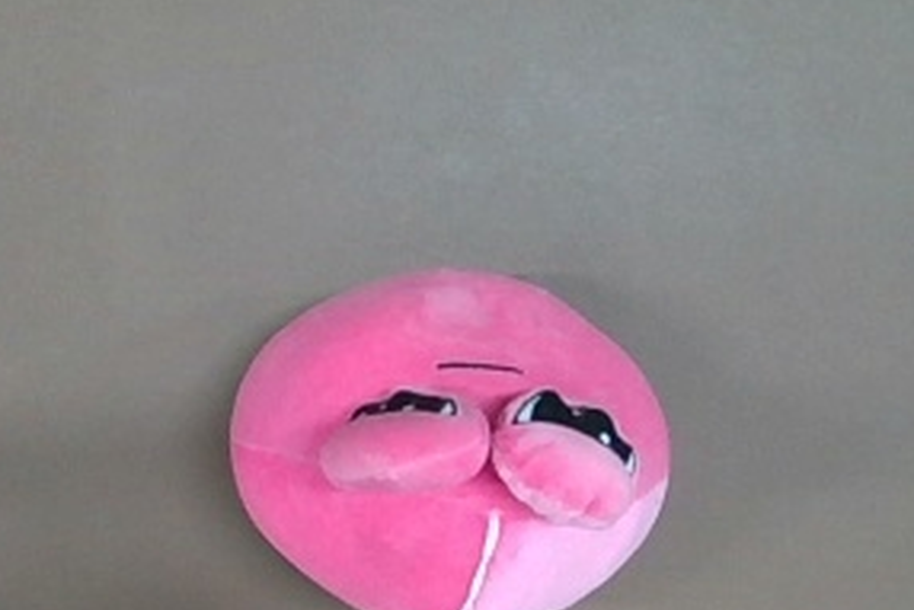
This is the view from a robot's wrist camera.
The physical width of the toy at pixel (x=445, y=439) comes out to 0.17 metres.
